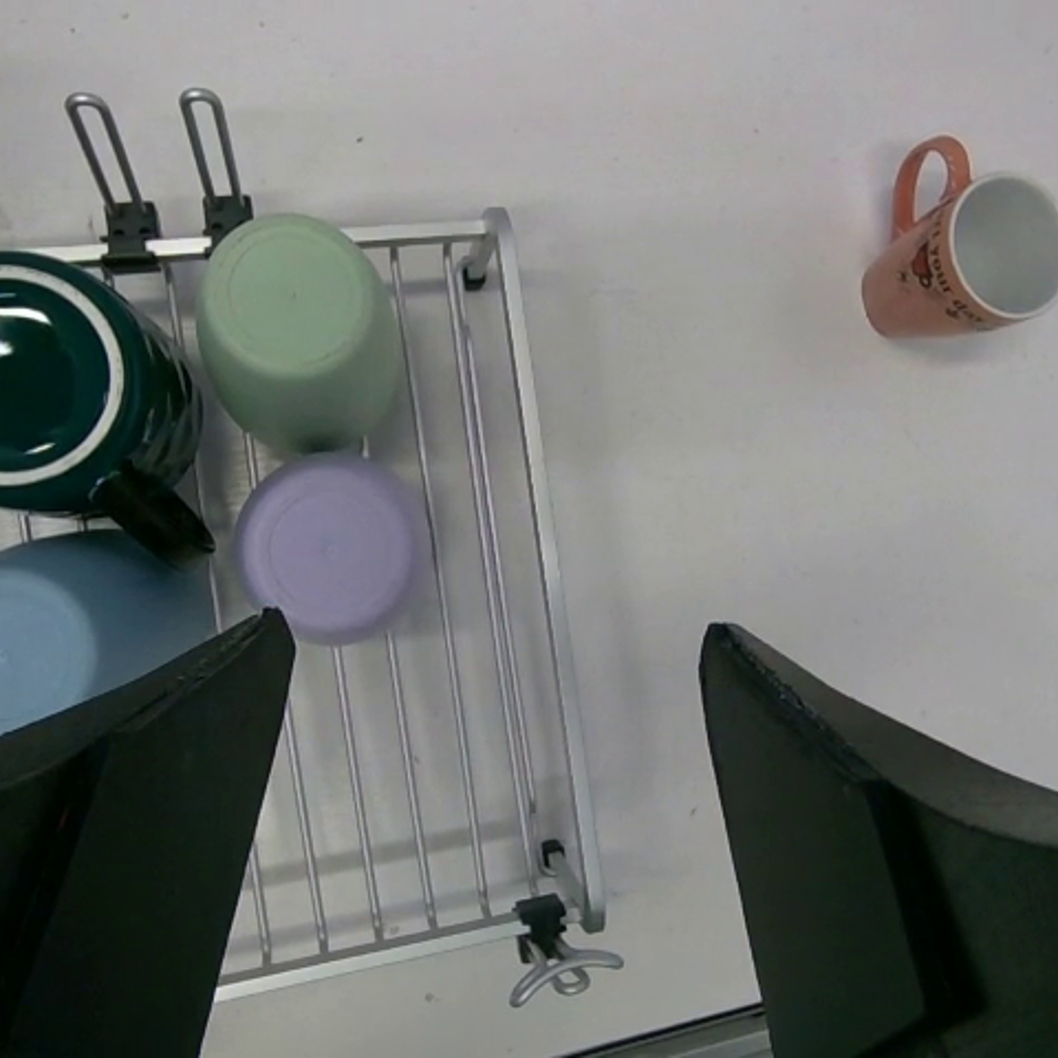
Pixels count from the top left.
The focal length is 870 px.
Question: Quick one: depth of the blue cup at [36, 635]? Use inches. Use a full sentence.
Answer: The blue cup at [36, 635] has a depth from the camera of 10 inches.

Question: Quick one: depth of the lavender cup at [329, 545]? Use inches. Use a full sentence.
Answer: The lavender cup at [329, 545] has a depth from the camera of 10 inches.

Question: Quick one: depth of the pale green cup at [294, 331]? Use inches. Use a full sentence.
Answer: The pale green cup at [294, 331] has a depth from the camera of 10 inches.

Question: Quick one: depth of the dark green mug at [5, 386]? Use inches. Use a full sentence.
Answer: The dark green mug at [5, 386] has a depth from the camera of 10 inches.

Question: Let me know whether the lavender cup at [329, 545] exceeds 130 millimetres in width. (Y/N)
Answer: N

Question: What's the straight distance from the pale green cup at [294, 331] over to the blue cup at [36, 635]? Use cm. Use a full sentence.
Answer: distance from the pale green cup at [294, 331] to the blue cup at [36, 635] is roughly 12 centimetres

